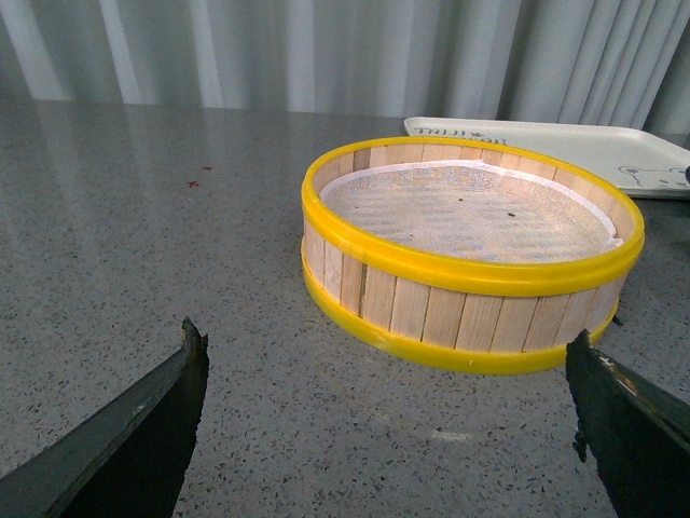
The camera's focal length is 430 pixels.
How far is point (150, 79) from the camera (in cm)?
71.5
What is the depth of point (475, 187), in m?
0.38
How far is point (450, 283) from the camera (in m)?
0.20
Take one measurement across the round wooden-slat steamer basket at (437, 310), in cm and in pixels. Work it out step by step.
Physical size ≈ 18.0 cm
Edge pixels: (304, 235), (625, 276)
Size in pixels = √((625 - 304)² + (276 - 235)²) = 324 px
